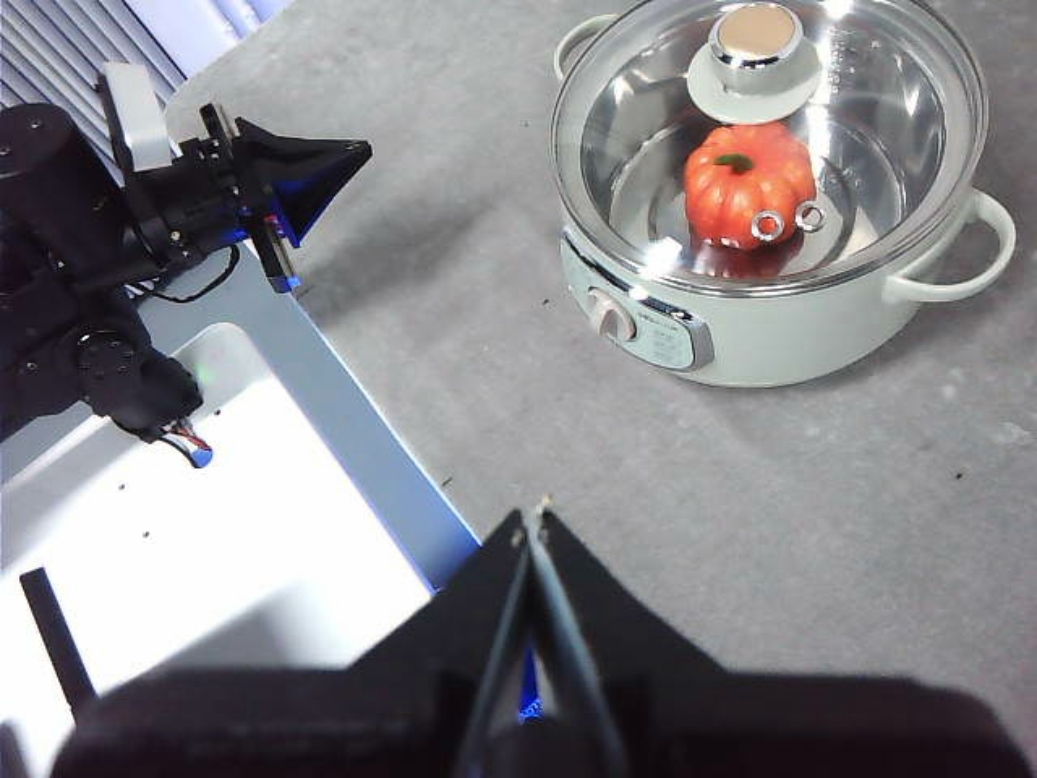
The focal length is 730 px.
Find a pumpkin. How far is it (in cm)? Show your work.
Position in the image: (747, 177)
Endpoints: (685, 193), (816, 183)
Size in pixels = sqrt((816 - 685)^2 + (193 - 183)^2) = 131 px
True size: about 7.8 cm
Distance from the camera = focal length * true size / size in pixels = 730 * 7.8 / 131 = 43.5 cm
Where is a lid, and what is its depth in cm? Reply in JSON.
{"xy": [841, 115], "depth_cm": 48.6}
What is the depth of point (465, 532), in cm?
50.2
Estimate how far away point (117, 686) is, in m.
0.509
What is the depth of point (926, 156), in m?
0.427
